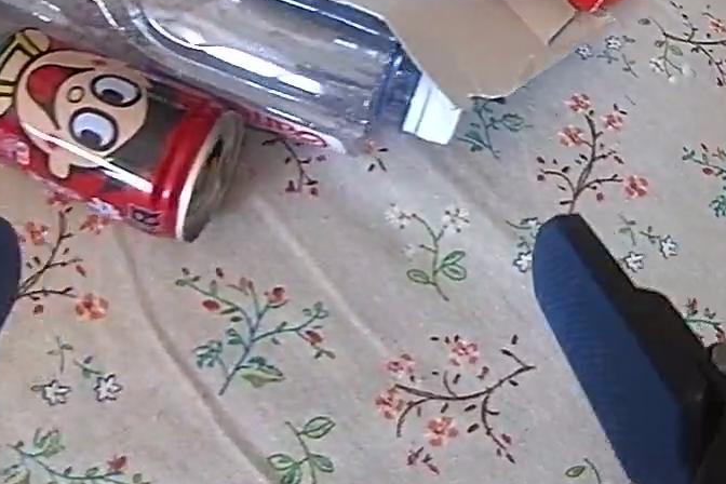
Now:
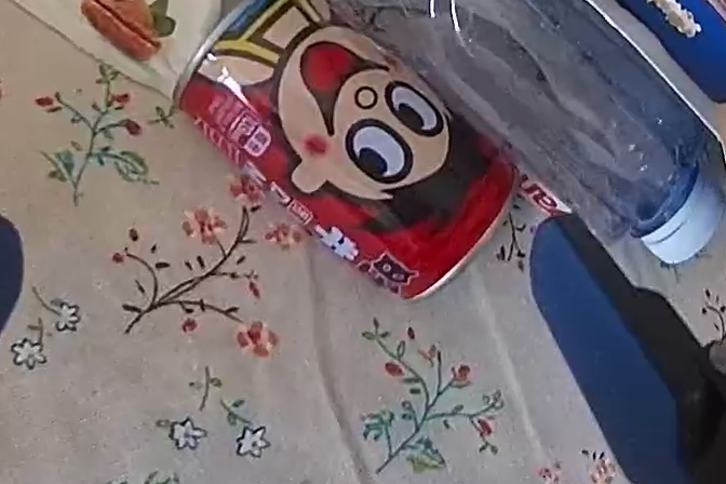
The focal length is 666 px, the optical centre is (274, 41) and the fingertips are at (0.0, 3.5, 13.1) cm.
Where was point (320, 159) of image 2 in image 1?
[58, 149]
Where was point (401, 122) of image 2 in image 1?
[105, 103]
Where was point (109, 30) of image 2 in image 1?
out of view
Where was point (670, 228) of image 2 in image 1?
[416, 114]
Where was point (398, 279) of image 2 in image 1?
[152, 223]
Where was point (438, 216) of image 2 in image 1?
[155, 163]
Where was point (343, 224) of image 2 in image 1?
[95, 192]
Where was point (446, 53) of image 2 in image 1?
[156, 39]
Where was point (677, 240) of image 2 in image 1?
[432, 121]
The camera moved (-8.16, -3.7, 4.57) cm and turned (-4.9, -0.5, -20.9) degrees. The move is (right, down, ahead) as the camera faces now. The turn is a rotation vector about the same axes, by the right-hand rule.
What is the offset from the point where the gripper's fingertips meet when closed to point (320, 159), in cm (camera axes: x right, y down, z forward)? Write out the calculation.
Match in image 1: (58, 149)
Lens distortion: small
Corrected for the turn = (58, 149) rotated by (4.9, 0.5, 20.9) degrees = (51, 10)
Disparity in x = 51 - 320 = -269 px
Pixels from centre = 51 - 274 = -223 px
Depth = (focal length * move right - pixels from centre * move ahead) / disparity = (666 * (-8.16) - (-223) * 4.57) / (-269) = (-5434.56 - (-1019.11)) / (-269) = -4415.45 / (-269) = 16.4 cm
Right of the camera = (x - centre x) * depth / focal length = (320 - 274) * 16.4 / 666 = 1.1 cm
Down from the camera = (y - centre y) * depth / focal length = (159 - 41) * 16.4 / 666 = 2.9 cm
Offset = (right, down, depth) - fingertips = (1.1, 2.9, 16.4) - (0.0, 3.5, 13.1) = (1.1, -0.6, 3.3) cm
Would closing now pinch that exact spot? no
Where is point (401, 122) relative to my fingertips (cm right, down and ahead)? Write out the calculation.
Match in image 1: (105, 103)
Lens distortion: small
Corrected for the turn = (105, 103) rotated by (4.9, 0.5, 20.9) degrees = (110, -16)
Disparity in x = 110 - 401 = -291 px
Pixels from centre = 110 - 274 = -164 px
Depth = (focal length * move right - pixels from centre * move ahead) / disparity = (666 * (-8.16) - (-164) * 4.57) / (-291) = (-5434.56 - (-749.48)) / (-291) = -4685.08 / (-291) = 16.1 cm
Right of the camera = (x - centre x) * depth / focal length = (401 - 274) * 16.1 / 666 = 3.1 cm
Down from the camera = (y - centre y) * depth / focal length = (122 - 41) * 16.1 / 666 = 2.0 cm
Offset = (right, down, depth) - fingertips = (3.1, 2.0, 16.1) - (0.0, 3.5, 13.1) = (3.1, -1.5, 3.0) cm
Would closing now pinch that exact spot? no
